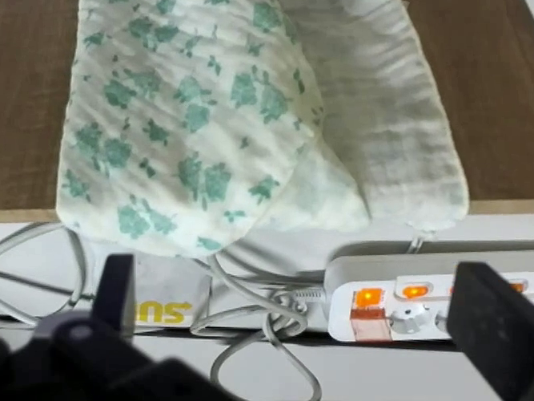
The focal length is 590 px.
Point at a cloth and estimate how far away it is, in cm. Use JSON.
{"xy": [255, 118], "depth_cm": 23.4}
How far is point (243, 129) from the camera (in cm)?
23.5
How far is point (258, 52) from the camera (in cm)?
24.2
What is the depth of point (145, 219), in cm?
24.1
